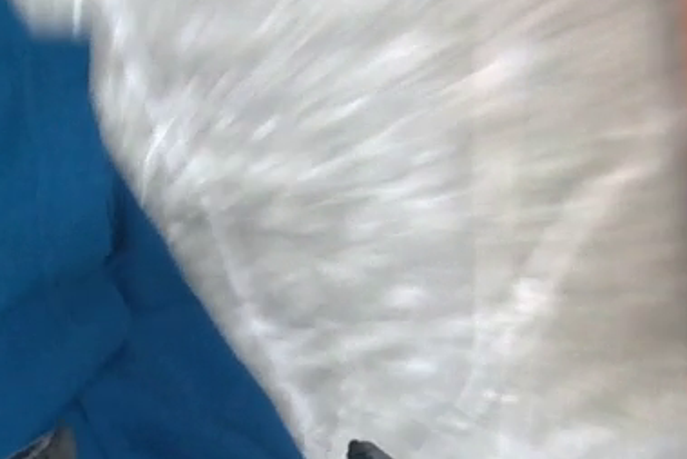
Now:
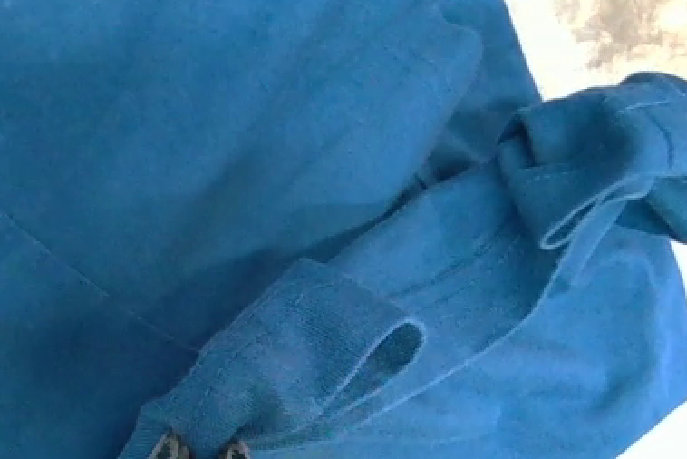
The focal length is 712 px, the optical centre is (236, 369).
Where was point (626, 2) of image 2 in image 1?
[336, 287]
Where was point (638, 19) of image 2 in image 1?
[353, 298]
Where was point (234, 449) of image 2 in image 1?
on the gripper
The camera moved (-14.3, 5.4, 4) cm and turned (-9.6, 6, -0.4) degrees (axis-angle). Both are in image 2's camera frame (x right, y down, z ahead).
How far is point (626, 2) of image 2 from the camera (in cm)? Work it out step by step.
In image 1: (336, 287)
Lens distortion: small
Without the rotation = (336, 287) rotated by (9.6, -6, 0.4) degrees = (264, 164)
Parallax in x = 264 - 626 = -362 px
Pixels from centre = 264 - 236 = 28 px
Depth = (focal length × move right - pixels from centre × move ahead) / parallax = (712 × (-14.3) - 28 × 4) / (-362) = (-10181.6 - 112) / (-362) = -10293.6 / (-362) = 28.4 cm
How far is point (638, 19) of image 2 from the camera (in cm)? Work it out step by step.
In image 1: (353, 298)
Lens distortion: small
Without the rotation = (353, 298) rotated by (9.6, -6, 0.4) degrees = (281, 176)
Parallax in x = 281 - 638 = -357 px
Pixels from centre = 281 - 236 = 45 px
Depth = (focal length × move right - pixels from centre × move ahead) / parallax = (712 × (-14.3) - 45 × 4) / (-357) = (-10181.6 - 180) / (-357) = -10361.6 / (-357) = 29.0 cm
